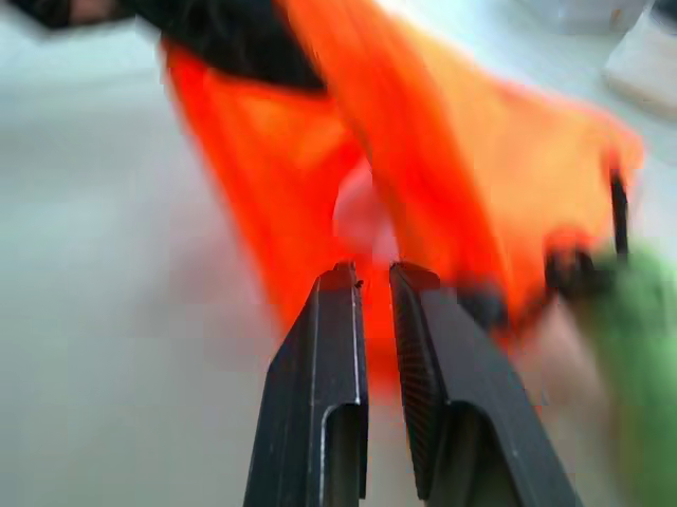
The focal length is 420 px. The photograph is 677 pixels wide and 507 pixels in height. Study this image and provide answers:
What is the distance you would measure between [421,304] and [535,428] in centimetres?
2.5

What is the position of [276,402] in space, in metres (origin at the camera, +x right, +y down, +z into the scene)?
(-0.008, 0.022, 0.061)

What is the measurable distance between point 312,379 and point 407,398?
0.020 metres

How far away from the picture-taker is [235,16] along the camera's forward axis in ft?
0.408

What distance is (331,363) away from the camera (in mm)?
62

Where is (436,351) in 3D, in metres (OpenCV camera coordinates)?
(0.015, 0.015, 0.063)

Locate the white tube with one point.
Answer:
[359,210]

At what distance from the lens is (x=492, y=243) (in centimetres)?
10.5

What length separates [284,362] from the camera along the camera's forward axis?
0.067 m

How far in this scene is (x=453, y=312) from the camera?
72 millimetres

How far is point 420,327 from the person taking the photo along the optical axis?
69mm

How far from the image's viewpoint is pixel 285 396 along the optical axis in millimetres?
61

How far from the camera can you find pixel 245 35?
0.418 ft
